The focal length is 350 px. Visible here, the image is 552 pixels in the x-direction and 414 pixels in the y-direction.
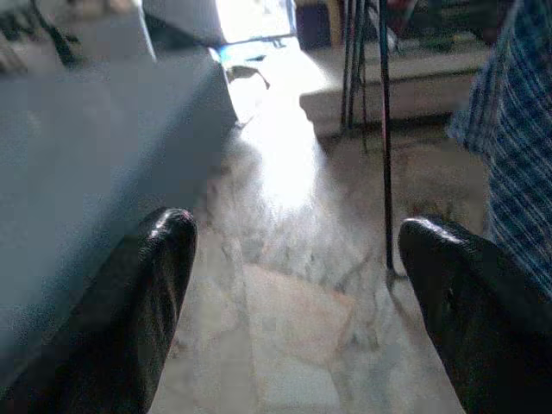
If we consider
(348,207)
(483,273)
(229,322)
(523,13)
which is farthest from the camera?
(348,207)

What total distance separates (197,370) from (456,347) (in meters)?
0.83

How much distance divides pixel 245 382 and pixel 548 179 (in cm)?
67.6

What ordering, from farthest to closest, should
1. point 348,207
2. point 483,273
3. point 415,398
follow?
1. point 348,207
2. point 415,398
3. point 483,273

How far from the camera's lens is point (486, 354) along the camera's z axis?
0.06 m

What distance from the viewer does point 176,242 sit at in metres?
0.08

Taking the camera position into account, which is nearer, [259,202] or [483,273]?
[483,273]

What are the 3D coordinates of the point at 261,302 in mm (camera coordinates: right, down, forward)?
(-37, 247, 900)

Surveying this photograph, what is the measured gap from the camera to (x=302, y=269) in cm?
95.8

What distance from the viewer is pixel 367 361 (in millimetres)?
752

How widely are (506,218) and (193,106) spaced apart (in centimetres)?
38.4

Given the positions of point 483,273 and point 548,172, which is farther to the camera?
point 548,172

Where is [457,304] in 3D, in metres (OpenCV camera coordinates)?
(0.037, 0.020, 0.071)

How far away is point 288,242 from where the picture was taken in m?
1.04

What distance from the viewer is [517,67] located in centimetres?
35.6

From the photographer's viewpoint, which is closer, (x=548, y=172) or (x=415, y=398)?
(x=548, y=172)

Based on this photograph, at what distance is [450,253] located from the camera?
0.243 ft

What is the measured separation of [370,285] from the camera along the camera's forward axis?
88.9cm

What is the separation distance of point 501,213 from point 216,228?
0.86 meters

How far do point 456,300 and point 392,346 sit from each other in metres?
0.79

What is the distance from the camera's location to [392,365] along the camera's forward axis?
0.74 m

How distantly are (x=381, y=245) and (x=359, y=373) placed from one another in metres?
0.37

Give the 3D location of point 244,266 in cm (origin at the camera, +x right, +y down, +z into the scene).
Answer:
(-9.0, 17.2, 99.5)
